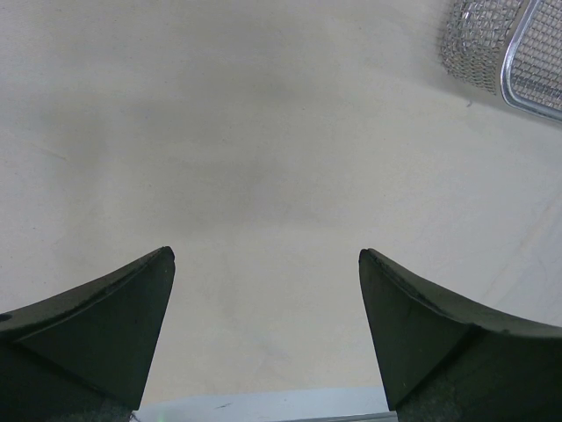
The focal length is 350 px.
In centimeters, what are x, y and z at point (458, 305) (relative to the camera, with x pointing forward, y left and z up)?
(8.4, -4.4, -2.2)

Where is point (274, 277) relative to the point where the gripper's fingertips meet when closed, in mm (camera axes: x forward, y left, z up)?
(148, -1, -36)

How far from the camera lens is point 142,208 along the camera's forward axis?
0.236 meters

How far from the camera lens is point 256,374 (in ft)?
1.175

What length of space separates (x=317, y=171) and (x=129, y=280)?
176mm

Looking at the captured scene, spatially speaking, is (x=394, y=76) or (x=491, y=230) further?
(x=491, y=230)

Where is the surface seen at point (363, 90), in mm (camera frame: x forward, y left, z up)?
(234, -58, 84)

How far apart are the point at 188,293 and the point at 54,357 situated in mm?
216

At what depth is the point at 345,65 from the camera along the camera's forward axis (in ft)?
0.730

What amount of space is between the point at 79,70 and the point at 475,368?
220 millimetres

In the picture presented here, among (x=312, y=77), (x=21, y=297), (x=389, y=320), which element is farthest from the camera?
(x=21, y=297)

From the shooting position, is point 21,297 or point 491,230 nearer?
point 21,297

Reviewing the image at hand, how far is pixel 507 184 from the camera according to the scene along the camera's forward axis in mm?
310

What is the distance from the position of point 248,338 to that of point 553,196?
326 millimetres

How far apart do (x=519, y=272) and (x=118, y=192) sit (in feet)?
1.365

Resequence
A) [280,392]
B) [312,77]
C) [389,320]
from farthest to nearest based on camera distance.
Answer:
[280,392], [312,77], [389,320]

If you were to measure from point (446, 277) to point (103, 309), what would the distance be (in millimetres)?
347

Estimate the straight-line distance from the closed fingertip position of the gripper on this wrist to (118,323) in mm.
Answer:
67

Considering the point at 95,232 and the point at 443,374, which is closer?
the point at 443,374

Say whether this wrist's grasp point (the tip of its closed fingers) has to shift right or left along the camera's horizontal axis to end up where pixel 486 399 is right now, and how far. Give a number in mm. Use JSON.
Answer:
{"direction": "right", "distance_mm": 42}

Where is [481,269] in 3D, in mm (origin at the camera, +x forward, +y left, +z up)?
(364, -215, -58)

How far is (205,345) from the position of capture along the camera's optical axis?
31.8 cm

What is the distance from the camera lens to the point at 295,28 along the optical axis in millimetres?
204

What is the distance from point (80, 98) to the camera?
7.67 inches

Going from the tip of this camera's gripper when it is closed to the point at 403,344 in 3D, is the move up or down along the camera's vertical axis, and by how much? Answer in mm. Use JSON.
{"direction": "down", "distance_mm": 20}

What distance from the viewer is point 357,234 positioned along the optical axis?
0.296 meters

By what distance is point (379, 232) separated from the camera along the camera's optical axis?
30.2cm
